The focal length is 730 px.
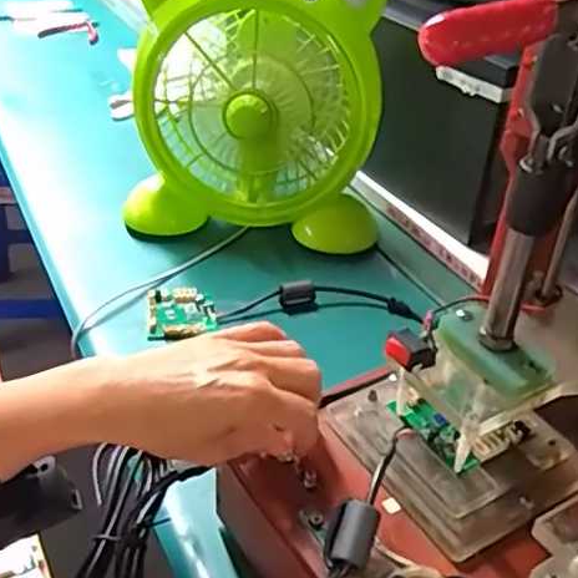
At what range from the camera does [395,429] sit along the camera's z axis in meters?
0.411

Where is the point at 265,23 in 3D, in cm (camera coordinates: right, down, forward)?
(-2.3, -27.1, 73.0)

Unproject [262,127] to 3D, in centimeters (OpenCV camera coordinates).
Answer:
(-2.5, -14.8, 66.2)

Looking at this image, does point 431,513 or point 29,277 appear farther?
point 29,277

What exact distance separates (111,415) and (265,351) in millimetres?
89

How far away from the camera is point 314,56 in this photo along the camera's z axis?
29.88 inches

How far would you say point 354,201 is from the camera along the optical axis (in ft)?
2.434

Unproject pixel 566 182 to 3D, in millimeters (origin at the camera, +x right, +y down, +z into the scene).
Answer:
(126, -49, 336)

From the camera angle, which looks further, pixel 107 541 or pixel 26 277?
pixel 26 277

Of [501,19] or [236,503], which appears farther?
[236,503]

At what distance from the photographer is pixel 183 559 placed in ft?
1.481

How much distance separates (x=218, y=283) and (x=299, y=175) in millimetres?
160

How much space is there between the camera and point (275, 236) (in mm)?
759

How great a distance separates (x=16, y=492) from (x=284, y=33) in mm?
543

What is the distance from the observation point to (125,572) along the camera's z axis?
1.249ft

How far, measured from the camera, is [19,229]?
1871mm

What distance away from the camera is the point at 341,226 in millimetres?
747

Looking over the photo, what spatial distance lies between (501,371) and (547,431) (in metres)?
0.056

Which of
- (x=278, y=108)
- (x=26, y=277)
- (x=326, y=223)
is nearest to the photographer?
(x=278, y=108)

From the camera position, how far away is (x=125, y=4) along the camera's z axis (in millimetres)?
1545

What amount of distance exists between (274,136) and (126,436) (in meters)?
0.380

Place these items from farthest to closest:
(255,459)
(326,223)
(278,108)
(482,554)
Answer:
(326,223) → (278,108) → (255,459) → (482,554)

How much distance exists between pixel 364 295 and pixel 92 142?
563 mm
